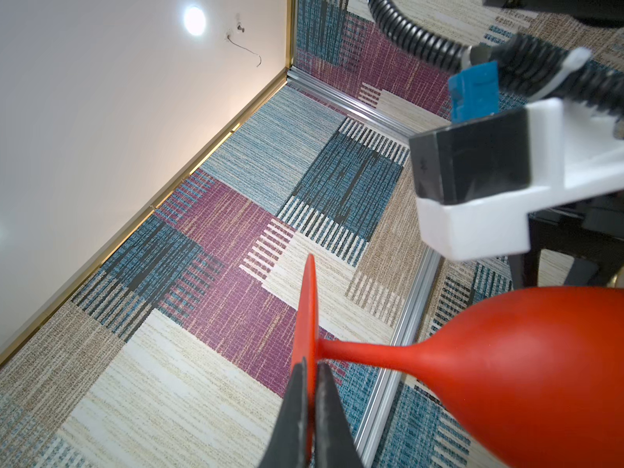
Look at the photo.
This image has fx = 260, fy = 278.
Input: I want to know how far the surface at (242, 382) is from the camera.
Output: around 18.3 inches
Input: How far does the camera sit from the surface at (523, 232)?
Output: around 3.4 inches
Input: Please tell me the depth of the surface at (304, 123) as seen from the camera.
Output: around 29.0 inches
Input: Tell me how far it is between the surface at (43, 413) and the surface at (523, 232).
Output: around 25.0 inches
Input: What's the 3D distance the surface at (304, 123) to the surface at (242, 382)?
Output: around 24.0 inches
